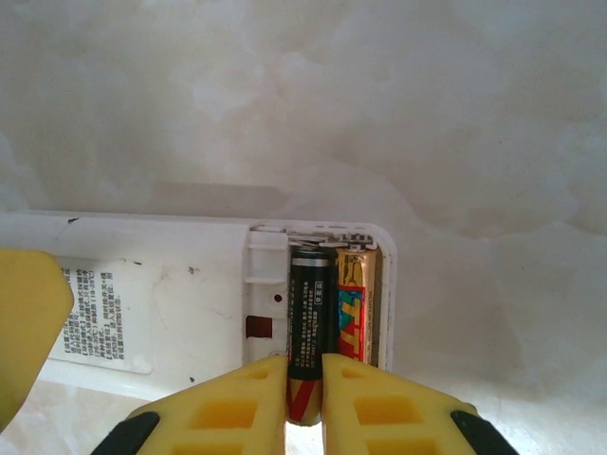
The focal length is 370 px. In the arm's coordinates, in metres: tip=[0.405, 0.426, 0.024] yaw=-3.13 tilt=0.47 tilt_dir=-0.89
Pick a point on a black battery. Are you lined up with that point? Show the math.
Black battery: pixel (311, 302)
Spot straight below the gripper: (306, 372)
Gap right in the picture ≈ 0.001 m
Gap up in the picture ≈ 0.018 m
Picture right, in the arm's axes = (cos(yaw), sin(yaw)) = (cos(-3.13), sin(-3.13)) = (-1.000, -0.012)
Picture up, in the arm's axes = (-sin(yaw), cos(yaw)) = (0.012, -1.000)
Move = gap right × picture right + gap up × picture up = 0.001 × (-1.000, -0.012) + 0.018 × (0.012, -1.000) = (-0.001, -0.018) m
New position = tip + move = (0.405, 0.426) + (-0.001, -0.018) = (0.404, 0.408) m
Length of the move = √((-0.001)² + (-0.018)²) = 0.018 m
Lined up (within 0.02 m)? 0.018 < 0.02, so yes
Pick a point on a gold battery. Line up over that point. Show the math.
Gold battery: pixel (354, 302)
Spot straight below the gripper: (306, 372)
Gap right in the picture ≈ 0.011 m
Gap up in the picture ≈ 0.019 m
Picture right, in the arm's axes = (cos(yaw), sin(yaw)) = (cos(-3.13), sin(-3.13)) = (-1.000, -0.012)
Picture up, in the arm's axes = (-sin(yaw), cos(yaw)) = (0.012, -1.000)
Move = gap right × picture right + gap up × picture up = 0.011 × (-1.000, -0.012) + 0.019 × (0.012, -1.000) = (-0.011, -0.019) m
New position = tip + move = (0.405, 0.426) + (-0.011, -0.019) = (0.394, 0.407) m
Length of the move = √((-0.011)² + (-0.019)²) = 0.022 m
Already lined up (within 0.02 m)? 0.022 ≥ 0.02, so no
